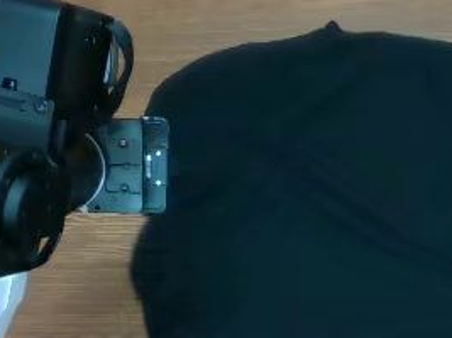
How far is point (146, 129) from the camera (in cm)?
54.7
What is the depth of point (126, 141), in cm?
52.1
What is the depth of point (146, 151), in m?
0.543
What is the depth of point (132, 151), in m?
0.523
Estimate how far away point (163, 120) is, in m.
0.547
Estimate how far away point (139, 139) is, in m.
0.522
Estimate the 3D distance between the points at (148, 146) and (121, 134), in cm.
3.1
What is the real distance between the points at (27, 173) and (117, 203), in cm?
17.3
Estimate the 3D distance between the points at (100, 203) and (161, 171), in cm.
4.9
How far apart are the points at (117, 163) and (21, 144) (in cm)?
17.0
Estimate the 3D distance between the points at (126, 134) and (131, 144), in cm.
0.8
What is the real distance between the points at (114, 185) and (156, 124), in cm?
5.5
